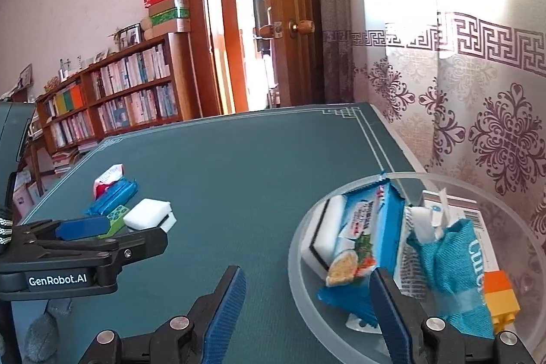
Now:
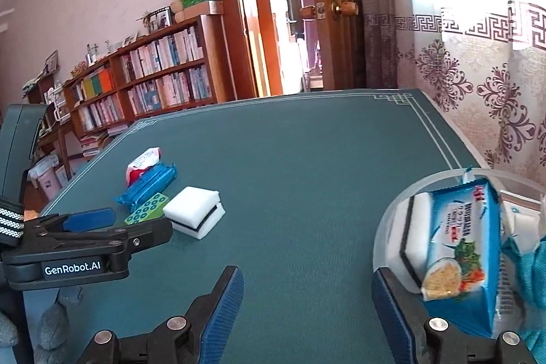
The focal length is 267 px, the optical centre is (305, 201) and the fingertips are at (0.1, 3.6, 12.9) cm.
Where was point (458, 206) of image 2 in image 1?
[363, 204]
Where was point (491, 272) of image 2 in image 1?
[384, 259]
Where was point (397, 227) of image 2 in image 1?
[312, 226]
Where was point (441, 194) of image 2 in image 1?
[353, 195]
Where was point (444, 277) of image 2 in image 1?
[344, 265]
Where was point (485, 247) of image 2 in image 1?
[378, 237]
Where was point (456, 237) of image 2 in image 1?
[358, 231]
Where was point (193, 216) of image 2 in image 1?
[148, 225]
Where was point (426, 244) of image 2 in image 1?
[333, 239]
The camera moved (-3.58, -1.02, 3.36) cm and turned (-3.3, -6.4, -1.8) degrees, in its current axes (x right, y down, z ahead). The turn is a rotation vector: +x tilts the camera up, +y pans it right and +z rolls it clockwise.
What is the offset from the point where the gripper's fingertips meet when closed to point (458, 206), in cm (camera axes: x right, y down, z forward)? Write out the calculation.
Match in image 1: (363, 204)
Lens distortion: too large to triangulate
Depth ≈ 15.5 cm
Right of the camera ≈ 10.0 cm
Down from the camera ≈ 0.3 cm
From the fingertips = (right, down, depth) - fingertips = (10.0, 0.3, 15.5) - (0.1, 3.6, 12.9) = (9.9, -3.3, 2.6) cm
Between the fingers? no
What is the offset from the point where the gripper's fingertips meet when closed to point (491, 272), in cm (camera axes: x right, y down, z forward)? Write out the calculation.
Match in image 1: (384, 259)
Lens distortion: too large to triangulate
Depth ≈ 11.1 cm
Right of the camera ≈ 9.7 cm
Down from the camera ≈ 3.7 cm
From the fingertips = (right, down, depth) - fingertips = (9.7, 3.7, 11.1) - (0.1, 3.6, 12.9) = (9.6, 0.1, -1.8) cm
Between the fingers? no
